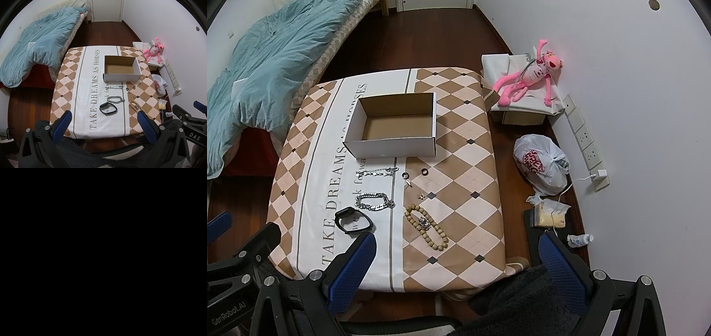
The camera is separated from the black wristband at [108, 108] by 13.6 inches.
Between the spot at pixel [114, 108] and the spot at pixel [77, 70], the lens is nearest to the spot at pixel [114, 108].
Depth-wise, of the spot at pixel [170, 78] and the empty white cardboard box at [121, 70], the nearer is the empty white cardboard box at [121, 70].
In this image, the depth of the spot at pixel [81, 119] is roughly 12.7 inches.
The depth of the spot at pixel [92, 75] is 16.5 inches.
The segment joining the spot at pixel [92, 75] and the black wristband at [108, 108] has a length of 7.7 inches.
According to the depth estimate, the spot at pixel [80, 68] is 17.3 inches from the camera.
